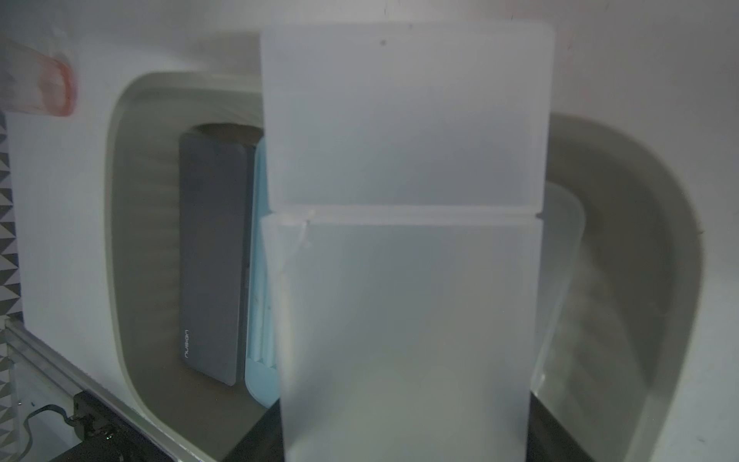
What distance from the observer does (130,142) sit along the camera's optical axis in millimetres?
190

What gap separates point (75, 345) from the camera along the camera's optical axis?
349mm

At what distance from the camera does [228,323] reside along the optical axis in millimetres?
219

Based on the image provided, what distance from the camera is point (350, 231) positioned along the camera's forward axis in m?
0.061

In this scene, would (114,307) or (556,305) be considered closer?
(556,305)

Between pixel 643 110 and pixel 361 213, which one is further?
pixel 643 110

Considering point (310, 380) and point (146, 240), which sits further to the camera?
point (146, 240)

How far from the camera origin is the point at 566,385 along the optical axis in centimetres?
16.1

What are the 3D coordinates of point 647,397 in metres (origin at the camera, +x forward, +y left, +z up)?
(0.109, -0.114, -0.063)

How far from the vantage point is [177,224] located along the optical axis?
0.225m

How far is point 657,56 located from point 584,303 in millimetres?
129

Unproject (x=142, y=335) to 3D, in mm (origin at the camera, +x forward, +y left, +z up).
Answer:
(216, 197, -78)

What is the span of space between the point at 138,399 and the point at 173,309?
6.8 cm

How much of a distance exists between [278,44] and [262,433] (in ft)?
0.278

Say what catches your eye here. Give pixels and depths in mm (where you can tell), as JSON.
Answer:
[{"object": "storage box", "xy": [640, 239]}, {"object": "frosted pencil case", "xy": [404, 160], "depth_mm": 60}, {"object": "clear case", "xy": [559, 259]}]

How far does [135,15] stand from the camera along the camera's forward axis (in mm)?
238

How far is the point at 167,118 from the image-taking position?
0.188 metres
